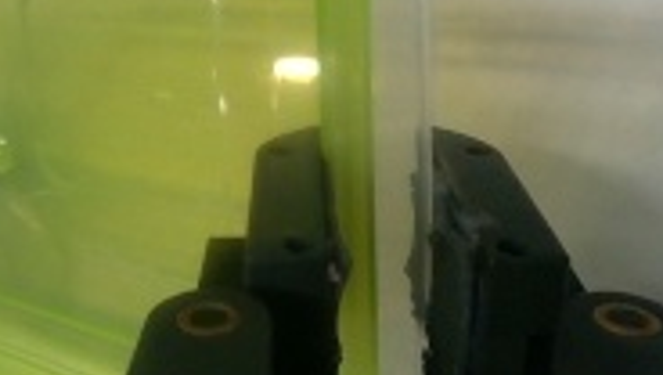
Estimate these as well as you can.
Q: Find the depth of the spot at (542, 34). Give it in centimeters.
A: 16 cm
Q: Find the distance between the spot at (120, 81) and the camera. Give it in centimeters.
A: 16 cm
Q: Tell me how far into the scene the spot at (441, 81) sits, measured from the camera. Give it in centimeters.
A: 17 cm
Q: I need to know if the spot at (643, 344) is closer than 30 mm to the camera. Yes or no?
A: no
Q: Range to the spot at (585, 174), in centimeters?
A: 15 cm
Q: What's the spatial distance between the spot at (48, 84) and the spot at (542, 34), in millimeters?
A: 105 mm
